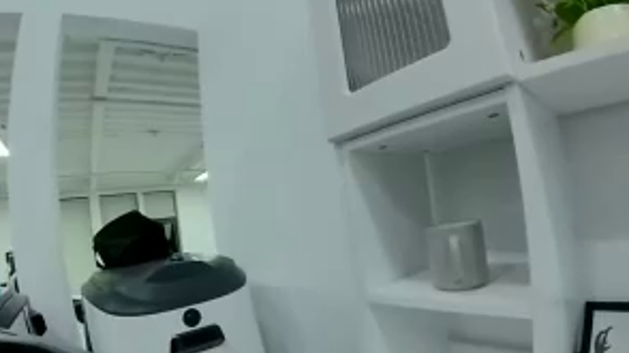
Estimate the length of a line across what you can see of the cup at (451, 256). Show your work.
Physical size ~ 8.1 cm
Opposite edges: (429, 259), (487, 253)
Size in the image = sqrt((487 - 429)**2 + (259 - 253)**2) = 58 px
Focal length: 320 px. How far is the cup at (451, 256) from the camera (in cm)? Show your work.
Distance from the camera = focal length * physical size / size in the image = 320 * 8.1 / 58 = 44.7 cm
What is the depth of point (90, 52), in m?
1.748
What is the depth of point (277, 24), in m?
1.056
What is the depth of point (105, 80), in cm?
209.4
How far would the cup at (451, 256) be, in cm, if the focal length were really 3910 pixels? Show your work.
Distance from the camera = focal length * physical size / size in the image = 3910 * 8.1 / 58 = 546.1 cm
